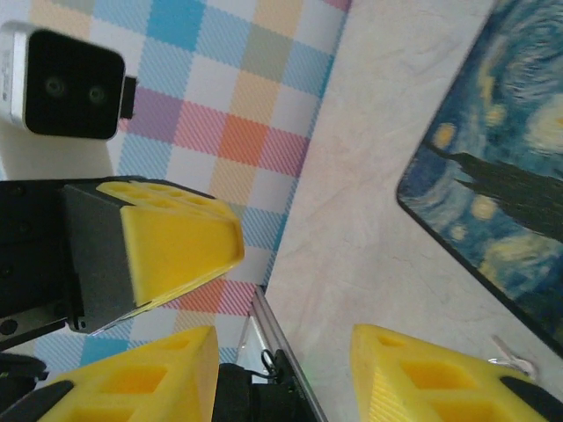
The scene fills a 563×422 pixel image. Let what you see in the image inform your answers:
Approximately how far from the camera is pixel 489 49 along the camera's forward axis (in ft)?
0.695

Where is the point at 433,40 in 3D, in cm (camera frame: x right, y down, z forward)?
(18.1, -20.0, 39.8)

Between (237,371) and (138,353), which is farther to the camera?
(237,371)

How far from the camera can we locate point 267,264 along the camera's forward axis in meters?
0.797

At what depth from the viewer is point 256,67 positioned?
26.64 inches

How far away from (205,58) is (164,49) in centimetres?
7.4

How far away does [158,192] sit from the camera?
5.83 inches

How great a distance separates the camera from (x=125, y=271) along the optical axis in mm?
118

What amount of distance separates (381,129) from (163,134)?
0.411 meters

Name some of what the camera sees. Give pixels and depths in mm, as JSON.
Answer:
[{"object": "metal rail", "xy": [281, 338], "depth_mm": 609}]

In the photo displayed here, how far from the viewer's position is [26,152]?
5.91 inches

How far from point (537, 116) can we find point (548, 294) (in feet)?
0.294

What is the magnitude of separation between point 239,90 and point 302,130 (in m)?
0.154

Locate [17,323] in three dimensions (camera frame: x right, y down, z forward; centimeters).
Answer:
(-10.4, 4.4, 13.6)

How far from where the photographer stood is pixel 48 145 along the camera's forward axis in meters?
0.156

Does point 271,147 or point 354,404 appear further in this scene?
point 271,147

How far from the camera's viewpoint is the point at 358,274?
0.440m

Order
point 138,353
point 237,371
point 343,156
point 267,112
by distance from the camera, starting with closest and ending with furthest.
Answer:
point 138,353
point 237,371
point 343,156
point 267,112
